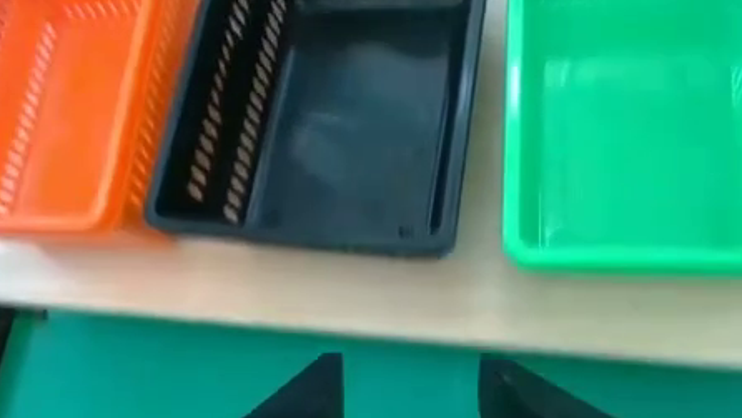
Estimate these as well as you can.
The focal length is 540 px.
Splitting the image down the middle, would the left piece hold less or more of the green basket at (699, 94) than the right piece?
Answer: less
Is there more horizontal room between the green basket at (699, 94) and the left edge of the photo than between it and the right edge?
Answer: yes
